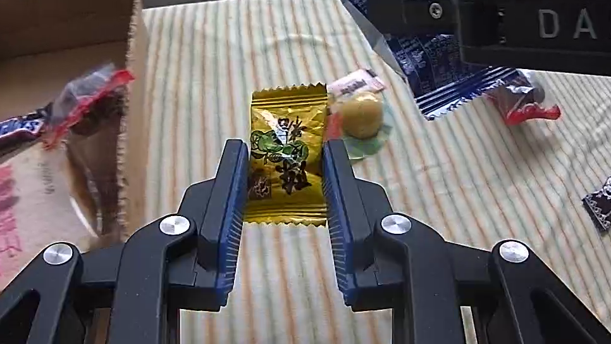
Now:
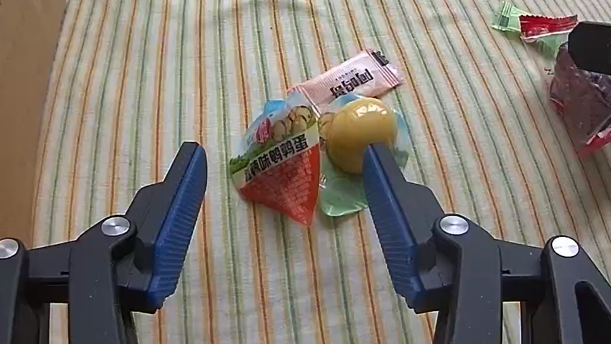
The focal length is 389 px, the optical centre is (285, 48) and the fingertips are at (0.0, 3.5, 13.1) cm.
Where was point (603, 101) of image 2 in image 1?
[519, 89]
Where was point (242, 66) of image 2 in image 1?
[285, 80]
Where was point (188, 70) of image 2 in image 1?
[249, 83]
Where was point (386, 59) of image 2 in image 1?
[375, 73]
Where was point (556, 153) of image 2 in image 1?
[491, 126]
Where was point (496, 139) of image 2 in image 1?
[448, 117]
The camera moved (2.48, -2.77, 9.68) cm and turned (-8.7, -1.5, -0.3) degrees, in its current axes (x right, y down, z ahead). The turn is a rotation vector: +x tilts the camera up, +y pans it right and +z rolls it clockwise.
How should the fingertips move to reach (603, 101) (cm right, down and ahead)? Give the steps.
Match in image 1: (519, 89)
Lens distortion: too large to triangulate
Depth ≈ 12.3 cm
Right of the camera ≈ 13.5 cm
Down from the camera ≈ 2.3 cm
Offset = (right, down, depth) - fingertips = (13.5, 2.3, 12.3) - (0.0, 3.5, 13.1) = (13.5, -1.2, -0.8) cm
Would the fingertips close on that exact spot? no
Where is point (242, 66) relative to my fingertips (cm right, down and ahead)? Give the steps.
Match in image 1: (285, 80)
Lens distortion: small
With the camera's turn undone = (285, 80) rotated by (8.7, 1.5, 0.3) degrees = (295, 21)
Parallax in x = 295 - 242 = 53 px
Pixels from centre = 295 - 285 = 10 px
Depth = (focal length · move right - pixels from centre · move ahead) / parallax = (389 · 2.48 - 10 · 9.68) / 53 = (964.72 - 96.8) / 53 = 867.92 / 53 = 16.4 cm
Right of the camera = (x - centre x) · depth / focal length = (242 - 285) · 16.4 / 389 = -1.8 cm
Down from the camera = (y - centre y) · depth / focal length = (66 - 48) · 16.4 / 389 = 0.8 cm
Offset = (right, down, depth) - fingertips = (-1.8, 0.8, 16.4) - (0.0, 3.5, 13.1) = (-1.8, -2.7, 3.3) cm
Would the fingertips close on that exact spot? no
